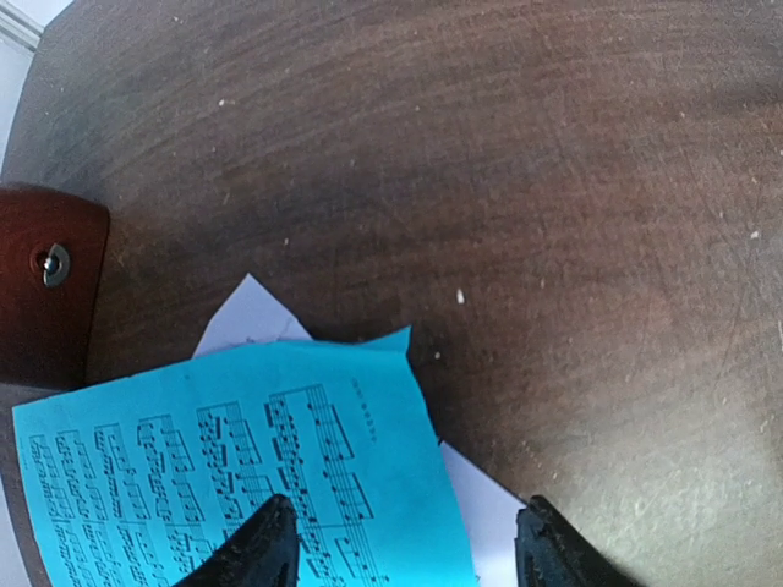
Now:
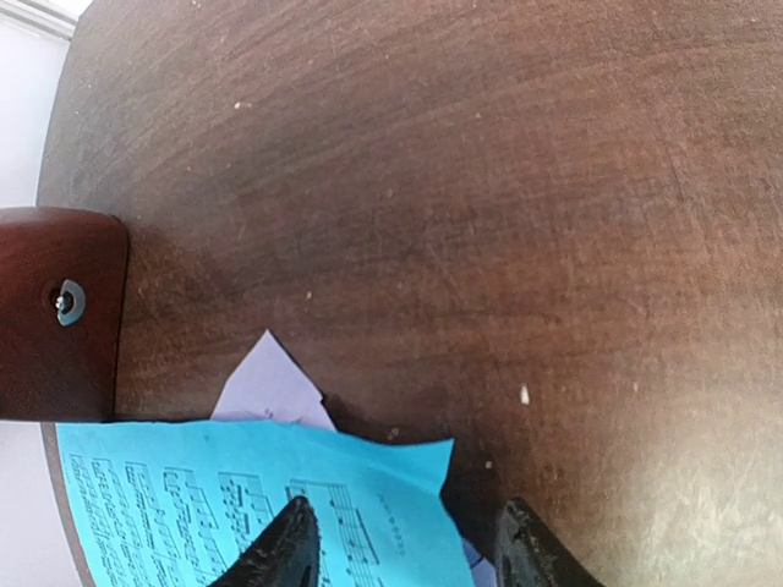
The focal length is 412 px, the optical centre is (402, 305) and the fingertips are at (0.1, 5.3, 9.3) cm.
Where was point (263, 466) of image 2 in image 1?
[243, 389]
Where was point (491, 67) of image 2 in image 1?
[427, 76]
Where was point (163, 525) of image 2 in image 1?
[133, 485]
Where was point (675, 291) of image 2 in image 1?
[563, 216]
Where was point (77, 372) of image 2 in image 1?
[53, 336]
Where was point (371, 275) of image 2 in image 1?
[338, 221]
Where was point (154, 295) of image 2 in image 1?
[136, 261]
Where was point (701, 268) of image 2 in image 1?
[581, 200]
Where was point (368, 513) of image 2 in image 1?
[343, 405]
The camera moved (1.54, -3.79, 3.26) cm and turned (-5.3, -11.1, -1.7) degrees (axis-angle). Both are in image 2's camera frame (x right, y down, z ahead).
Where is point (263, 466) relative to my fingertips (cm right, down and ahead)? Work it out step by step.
Match in image 1: (243, 389)
Lens distortion: too large to triangulate
Depth ≈ 12.8 cm
Right of the camera ≈ -4.7 cm
Down from the camera ≈ 5.5 cm
From the fingertips = (right, down, depth) − fingertips = (-4.7, 5.5, 12.8) − (0.1, 5.3, 9.3) = (-4.8, 0.2, 3.5) cm
Would the fingertips close on that exact spot? no
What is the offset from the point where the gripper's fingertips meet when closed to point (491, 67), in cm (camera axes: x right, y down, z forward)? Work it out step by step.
Match in image 1: (427, 76)
Lens distortion: too large to triangulate
Depth ≈ 10.7 cm
Right of the camera ≈ 2.7 cm
Down from the camera ≈ -7.1 cm
From the fingertips = (right, down, depth) − fingertips = (2.7, -7.1, 10.7) − (0.1, 5.3, 9.3) = (2.6, -12.4, 1.4) cm
Would the fingertips close on that exact spot? no
